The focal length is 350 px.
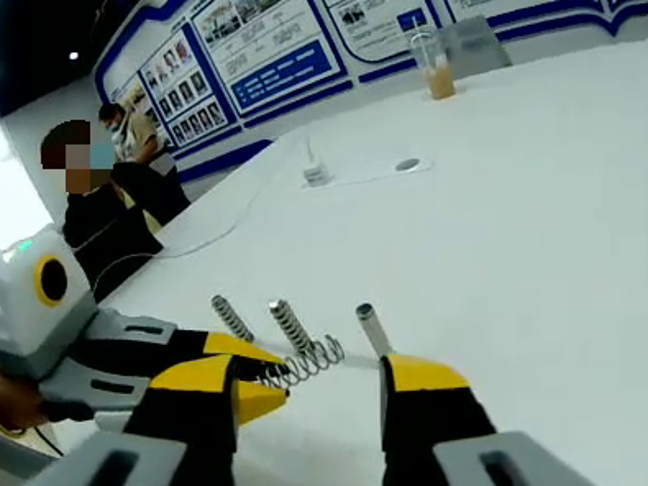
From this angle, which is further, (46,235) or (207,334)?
(207,334)

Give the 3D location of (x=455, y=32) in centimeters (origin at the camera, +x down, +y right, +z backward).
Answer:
(-103.9, 68.3, -141.4)

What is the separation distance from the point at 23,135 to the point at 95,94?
1.305 meters

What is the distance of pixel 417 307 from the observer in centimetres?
27.3

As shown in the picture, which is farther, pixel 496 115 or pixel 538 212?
pixel 496 115

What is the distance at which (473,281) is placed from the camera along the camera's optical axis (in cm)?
26.7

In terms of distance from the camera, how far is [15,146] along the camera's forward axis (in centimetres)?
303.4

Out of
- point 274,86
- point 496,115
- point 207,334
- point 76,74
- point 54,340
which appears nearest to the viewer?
point 54,340

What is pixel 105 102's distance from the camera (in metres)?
3.937

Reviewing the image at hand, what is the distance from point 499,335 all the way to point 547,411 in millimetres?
71

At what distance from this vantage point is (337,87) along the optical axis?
2.346 meters

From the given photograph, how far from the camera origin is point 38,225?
11.063 ft

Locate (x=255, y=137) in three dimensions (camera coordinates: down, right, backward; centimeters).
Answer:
(-97.7, -64.2, -305.4)

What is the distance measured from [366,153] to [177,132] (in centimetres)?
351.4

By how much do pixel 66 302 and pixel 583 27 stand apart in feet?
7.690

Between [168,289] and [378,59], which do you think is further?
[378,59]

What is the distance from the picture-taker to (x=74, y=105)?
367.5cm

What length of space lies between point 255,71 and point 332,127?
75.78 inches

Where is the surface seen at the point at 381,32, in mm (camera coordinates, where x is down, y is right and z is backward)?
(-1353, 390, -1914)

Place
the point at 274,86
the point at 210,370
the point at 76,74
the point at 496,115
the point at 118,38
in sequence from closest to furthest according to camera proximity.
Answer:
the point at 210,370
the point at 496,115
the point at 274,86
the point at 118,38
the point at 76,74

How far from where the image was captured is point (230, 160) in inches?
135.46

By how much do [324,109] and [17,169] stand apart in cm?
403.5

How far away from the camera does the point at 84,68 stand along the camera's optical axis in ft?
11.908
